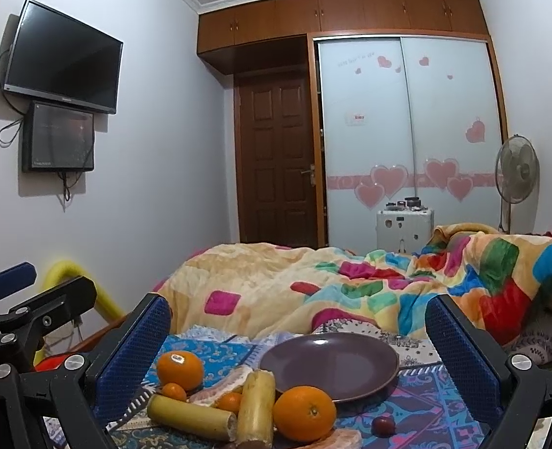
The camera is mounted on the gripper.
The depth of the spot at (439, 224) is 2.01 m.
The depth of the spot at (495, 62) is 1.68 m.
The depth of the spot at (408, 125) is 2.01 m.
The depth of the empty purple plate at (330, 367) is 0.40 m.
The depth of the spot at (522, 119) is 1.49 m.
The depth of the spot at (154, 213) is 1.91 m.
Relative to the camera, the spot at (208, 447) sits at a depth of 0.25 m.
